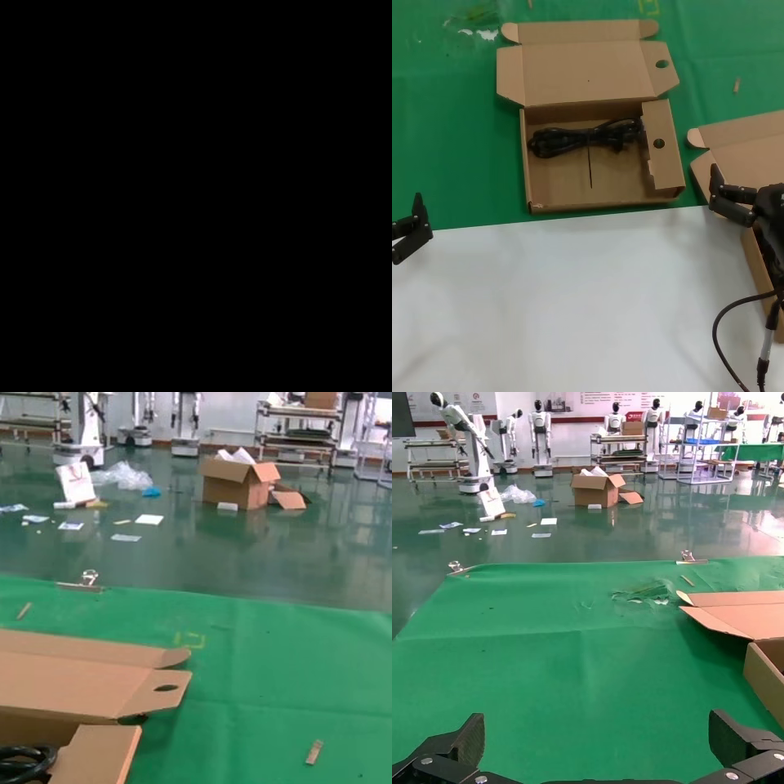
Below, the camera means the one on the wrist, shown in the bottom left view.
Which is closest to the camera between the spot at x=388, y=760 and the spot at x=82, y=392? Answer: spot at x=388, y=760
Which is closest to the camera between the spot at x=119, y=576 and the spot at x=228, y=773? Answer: spot at x=228, y=773
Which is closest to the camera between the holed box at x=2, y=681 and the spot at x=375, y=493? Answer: holed box at x=2, y=681
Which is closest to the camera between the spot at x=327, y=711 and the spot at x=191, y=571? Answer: spot at x=327, y=711
